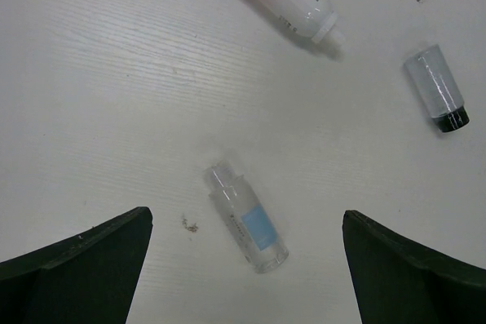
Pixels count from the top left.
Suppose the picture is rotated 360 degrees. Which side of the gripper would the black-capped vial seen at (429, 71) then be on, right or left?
right
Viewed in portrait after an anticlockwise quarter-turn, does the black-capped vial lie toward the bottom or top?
top
